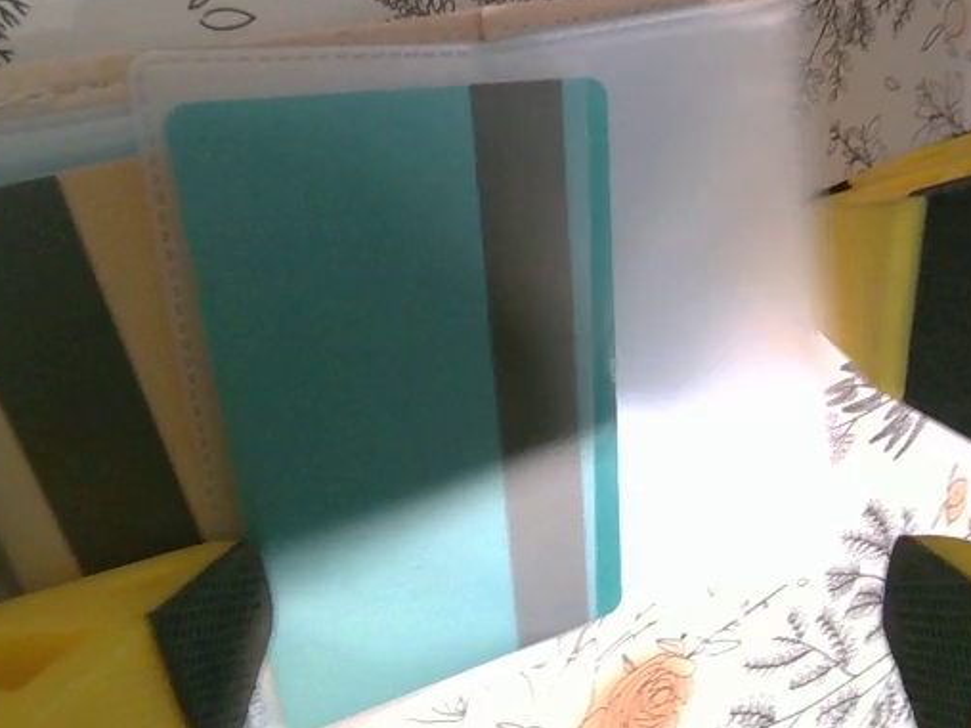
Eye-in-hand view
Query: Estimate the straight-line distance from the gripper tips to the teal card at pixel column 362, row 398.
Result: 4 centimetres away.
